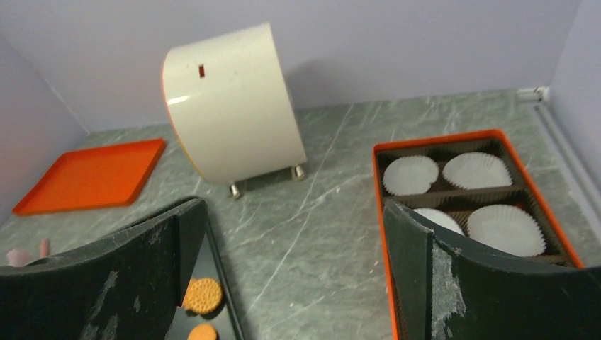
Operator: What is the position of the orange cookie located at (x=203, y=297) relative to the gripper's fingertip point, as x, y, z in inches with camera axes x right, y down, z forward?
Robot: [-5.5, 6.4, 11.1]
